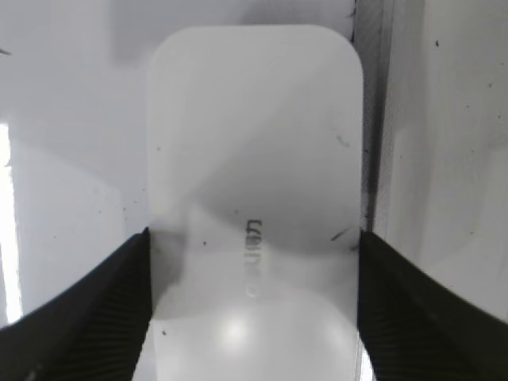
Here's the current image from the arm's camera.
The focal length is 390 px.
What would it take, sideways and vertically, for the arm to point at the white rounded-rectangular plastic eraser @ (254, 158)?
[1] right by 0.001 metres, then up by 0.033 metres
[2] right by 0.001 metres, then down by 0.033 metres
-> [1] right by 0.001 metres, then up by 0.033 metres
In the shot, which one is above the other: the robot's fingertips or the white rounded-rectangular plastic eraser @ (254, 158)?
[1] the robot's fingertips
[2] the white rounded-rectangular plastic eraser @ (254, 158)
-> [2] the white rounded-rectangular plastic eraser @ (254, 158)
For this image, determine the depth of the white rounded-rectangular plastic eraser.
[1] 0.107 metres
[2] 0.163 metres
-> [1] 0.107 metres
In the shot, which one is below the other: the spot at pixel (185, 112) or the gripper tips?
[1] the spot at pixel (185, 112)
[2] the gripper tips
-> [2] the gripper tips
